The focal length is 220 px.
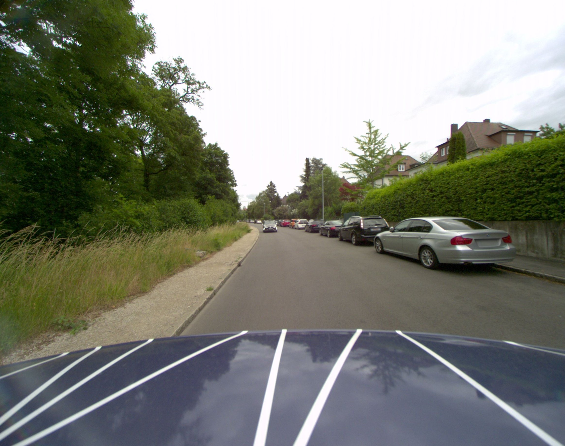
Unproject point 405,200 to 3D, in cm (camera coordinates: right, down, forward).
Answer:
(709, -129, 1276)

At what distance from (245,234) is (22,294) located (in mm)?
18815

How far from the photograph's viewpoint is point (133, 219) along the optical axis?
770 centimetres

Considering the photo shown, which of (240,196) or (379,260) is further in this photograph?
(240,196)

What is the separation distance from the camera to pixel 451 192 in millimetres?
9432

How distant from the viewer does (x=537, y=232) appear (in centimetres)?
625

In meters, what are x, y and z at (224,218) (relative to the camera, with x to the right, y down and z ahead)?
(-5.12, -0.38, 19.62)

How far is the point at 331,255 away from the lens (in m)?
9.61

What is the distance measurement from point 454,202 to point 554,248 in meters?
3.64

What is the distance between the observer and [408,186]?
12825 millimetres

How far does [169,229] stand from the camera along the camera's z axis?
33.9 ft

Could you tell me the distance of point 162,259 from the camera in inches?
239

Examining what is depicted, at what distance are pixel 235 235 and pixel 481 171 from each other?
1325cm

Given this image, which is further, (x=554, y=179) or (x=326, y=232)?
(x=326, y=232)

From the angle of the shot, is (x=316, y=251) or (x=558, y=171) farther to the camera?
(x=316, y=251)

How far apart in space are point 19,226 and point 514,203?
54.8ft

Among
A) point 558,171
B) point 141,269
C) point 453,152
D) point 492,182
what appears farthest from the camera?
point 453,152

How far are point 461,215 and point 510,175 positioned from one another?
2.61 meters

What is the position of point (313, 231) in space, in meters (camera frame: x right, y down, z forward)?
(3.12, 0.83, 22.58)

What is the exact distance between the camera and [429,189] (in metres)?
10.9

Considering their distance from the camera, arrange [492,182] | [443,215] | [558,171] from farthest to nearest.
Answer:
[443,215] > [492,182] > [558,171]

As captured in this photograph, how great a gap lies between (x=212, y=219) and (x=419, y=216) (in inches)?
569

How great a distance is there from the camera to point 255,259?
965 cm
